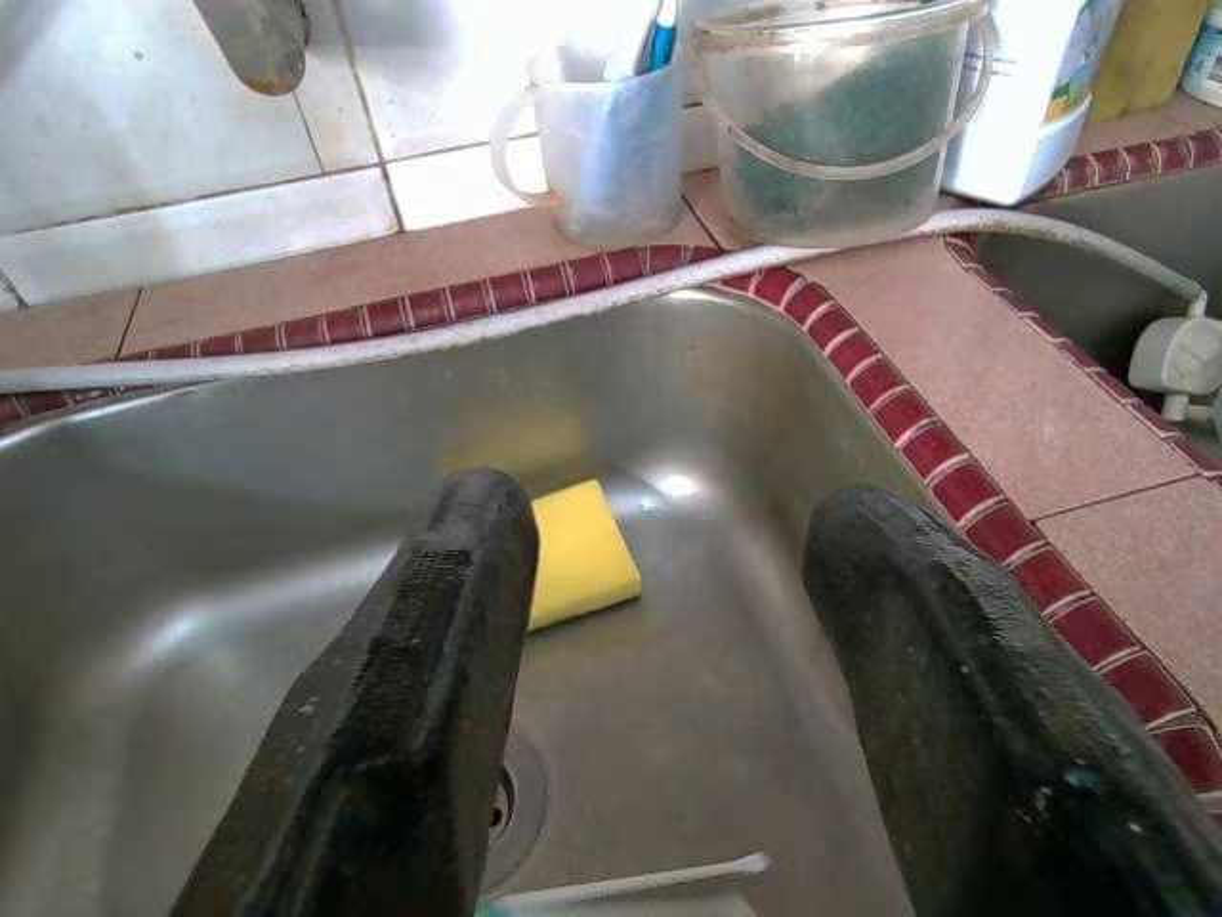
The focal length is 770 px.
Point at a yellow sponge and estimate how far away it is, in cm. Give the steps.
Pixel: (587, 574)
Edges: (549, 495), (587, 611)
Span in pixels = sqrt((587 - 549)**2 + (611 - 495)**2) = 122 px
Actual span ~ 6.9 cm
Depth = focal length * actual span / span in pixels = 770 * 6.9 / 122 = 43.5 cm
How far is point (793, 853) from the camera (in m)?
0.331
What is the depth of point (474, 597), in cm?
7.2
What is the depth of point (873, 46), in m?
0.299
